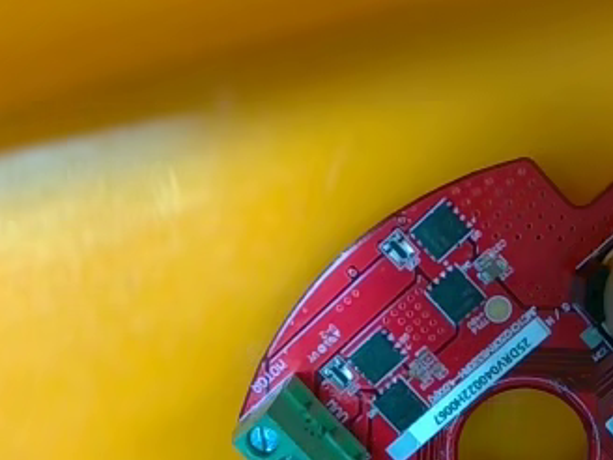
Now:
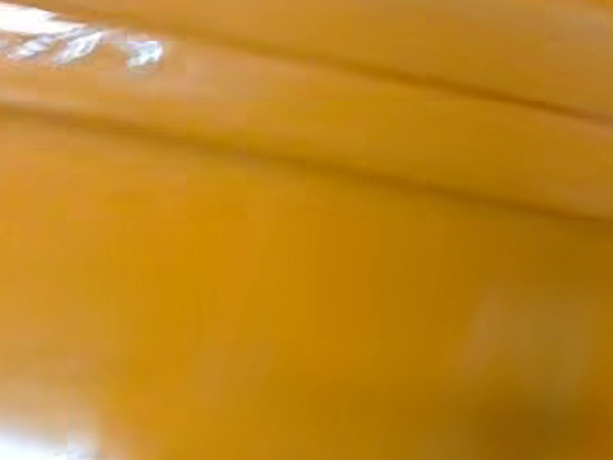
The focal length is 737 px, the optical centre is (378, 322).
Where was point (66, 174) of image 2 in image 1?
out of view
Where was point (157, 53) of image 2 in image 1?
out of view
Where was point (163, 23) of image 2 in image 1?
out of view
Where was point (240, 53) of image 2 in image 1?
out of view
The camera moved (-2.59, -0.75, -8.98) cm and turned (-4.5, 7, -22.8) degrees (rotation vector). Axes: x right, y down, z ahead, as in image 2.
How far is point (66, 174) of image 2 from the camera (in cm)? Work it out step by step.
Match in image 1: out of view, so can't triangulate
Depth by eye ≈ 17.5 cm
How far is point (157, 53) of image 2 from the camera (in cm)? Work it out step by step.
Match in image 1: out of view, so can't triangulate
Depth by eye ≈ 10.6 cm
